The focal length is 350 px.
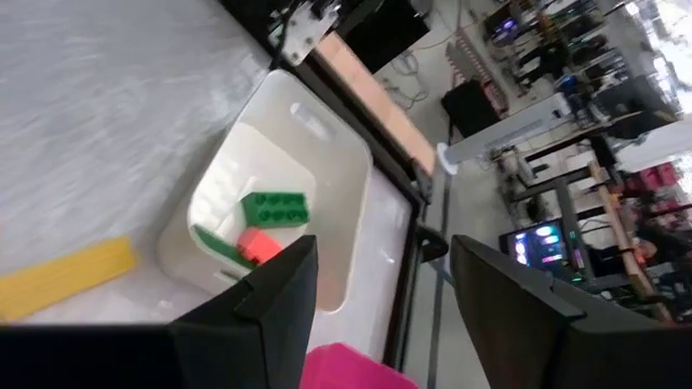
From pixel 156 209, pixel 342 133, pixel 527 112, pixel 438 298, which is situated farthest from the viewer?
pixel 527 112

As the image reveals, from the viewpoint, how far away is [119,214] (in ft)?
0.862

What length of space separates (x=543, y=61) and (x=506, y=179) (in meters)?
1.823

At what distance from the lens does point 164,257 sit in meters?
0.260

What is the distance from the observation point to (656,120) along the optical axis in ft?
9.954

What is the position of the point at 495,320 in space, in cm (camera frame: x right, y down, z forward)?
(3.4, 2.8, 7.9)

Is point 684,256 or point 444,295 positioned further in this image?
point 684,256

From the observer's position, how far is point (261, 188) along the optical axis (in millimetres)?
364

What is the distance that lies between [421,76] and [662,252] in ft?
7.765

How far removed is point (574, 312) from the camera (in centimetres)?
6.0

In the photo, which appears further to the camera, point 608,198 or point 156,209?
point 608,198

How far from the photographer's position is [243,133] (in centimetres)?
37.3

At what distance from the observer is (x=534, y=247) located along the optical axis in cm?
289.5

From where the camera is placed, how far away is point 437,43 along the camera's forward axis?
3.930m

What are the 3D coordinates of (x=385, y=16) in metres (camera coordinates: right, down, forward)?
(0.244, -1.023, 2.017)

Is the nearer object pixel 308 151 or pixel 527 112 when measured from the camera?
pixel 308 151

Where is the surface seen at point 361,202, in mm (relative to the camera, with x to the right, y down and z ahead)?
(18, 8, 346)

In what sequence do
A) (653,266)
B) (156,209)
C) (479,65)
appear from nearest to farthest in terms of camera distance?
(156,209)
(653,266)
(479,65)

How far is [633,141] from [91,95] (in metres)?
4.155

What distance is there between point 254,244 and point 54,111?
0.178 m

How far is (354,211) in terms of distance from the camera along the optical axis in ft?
1.137

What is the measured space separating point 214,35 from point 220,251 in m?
0.260

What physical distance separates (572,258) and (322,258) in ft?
9.641
